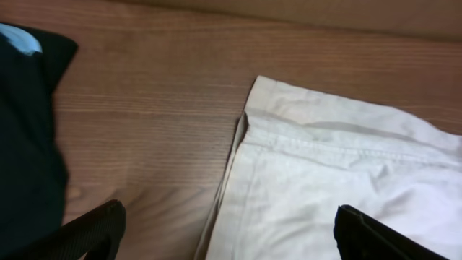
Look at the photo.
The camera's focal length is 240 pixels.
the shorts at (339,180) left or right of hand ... right
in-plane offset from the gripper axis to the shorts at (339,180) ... 0.14 m right; 0.12 m down
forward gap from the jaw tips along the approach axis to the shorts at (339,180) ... 0.18 m
